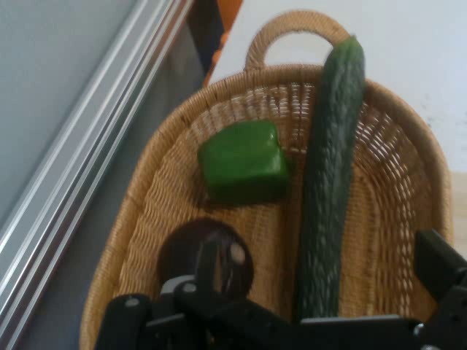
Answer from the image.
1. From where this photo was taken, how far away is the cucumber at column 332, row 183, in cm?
Around 35 centimetres
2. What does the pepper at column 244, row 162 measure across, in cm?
Around 8 centimetres
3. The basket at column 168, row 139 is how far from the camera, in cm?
Around 42 centimetres
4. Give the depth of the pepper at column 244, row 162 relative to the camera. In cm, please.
Around 39 centimetres
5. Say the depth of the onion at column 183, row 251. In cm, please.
Around 35 centimetres
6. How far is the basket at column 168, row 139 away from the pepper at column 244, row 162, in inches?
Around 3 inches
